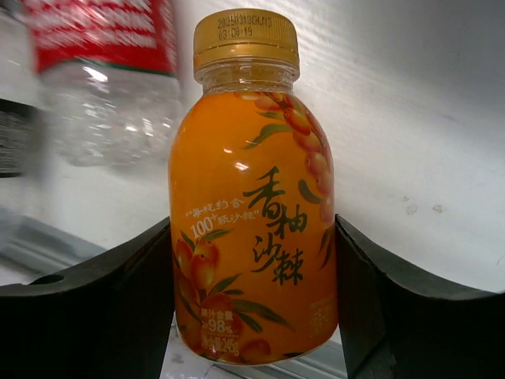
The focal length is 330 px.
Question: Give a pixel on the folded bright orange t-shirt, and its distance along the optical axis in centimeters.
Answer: Not found

Question: At which pixel can you see the red-label bottle, and how far away, in centimeters?
Answer: x=94, y=60, 13.4 cm

